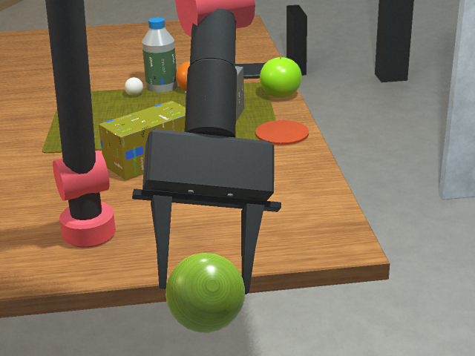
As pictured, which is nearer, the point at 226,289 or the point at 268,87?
the point at 226,289

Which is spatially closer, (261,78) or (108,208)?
(108,208)

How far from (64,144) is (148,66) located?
544 mm

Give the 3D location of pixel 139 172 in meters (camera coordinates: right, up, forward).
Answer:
(-0.149, 0.009, 1.175)

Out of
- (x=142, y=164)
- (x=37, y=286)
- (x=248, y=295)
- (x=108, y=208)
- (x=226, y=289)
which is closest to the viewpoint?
(x=226, y=289)

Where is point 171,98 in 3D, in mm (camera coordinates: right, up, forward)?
(-124, 150, 1447)

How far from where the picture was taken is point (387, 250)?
2.372 metres

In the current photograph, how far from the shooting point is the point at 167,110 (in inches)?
47.72

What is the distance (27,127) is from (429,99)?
7.921 feet

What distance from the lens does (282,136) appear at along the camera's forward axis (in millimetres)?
1276

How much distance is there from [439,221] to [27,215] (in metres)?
1.722

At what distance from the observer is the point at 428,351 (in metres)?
1.962

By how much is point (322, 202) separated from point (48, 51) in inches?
34.94

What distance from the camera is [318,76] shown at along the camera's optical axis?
3.700 metres

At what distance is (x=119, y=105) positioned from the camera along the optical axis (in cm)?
142.3

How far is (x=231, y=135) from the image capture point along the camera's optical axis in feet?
2.202

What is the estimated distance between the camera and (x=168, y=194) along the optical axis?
2.125 ft
